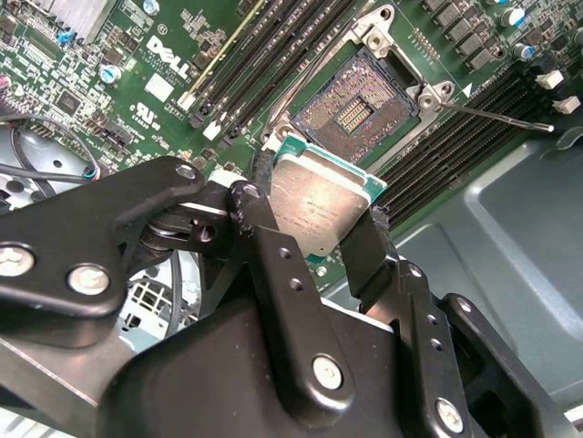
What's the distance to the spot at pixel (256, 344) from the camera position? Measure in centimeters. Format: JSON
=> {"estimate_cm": 7.0}
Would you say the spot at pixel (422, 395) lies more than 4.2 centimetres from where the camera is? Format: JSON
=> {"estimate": true}
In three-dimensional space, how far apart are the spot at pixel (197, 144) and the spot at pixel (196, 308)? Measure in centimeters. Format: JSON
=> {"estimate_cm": 14.4}
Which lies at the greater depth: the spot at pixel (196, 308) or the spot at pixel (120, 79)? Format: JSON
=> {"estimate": "spot at pixel (196, 308)"}
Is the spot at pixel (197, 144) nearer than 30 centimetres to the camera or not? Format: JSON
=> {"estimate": true}
